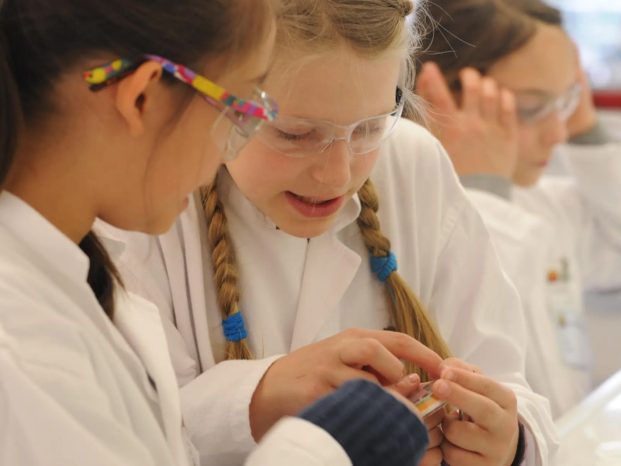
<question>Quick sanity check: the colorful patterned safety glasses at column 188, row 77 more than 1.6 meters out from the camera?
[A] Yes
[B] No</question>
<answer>B</answer>
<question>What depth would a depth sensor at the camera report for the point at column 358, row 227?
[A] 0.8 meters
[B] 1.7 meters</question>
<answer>B</answer>
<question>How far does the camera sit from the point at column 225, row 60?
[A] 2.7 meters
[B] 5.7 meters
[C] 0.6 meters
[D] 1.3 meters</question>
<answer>D</answer>
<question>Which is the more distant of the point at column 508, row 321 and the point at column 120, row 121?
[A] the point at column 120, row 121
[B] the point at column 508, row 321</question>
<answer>B</answer>
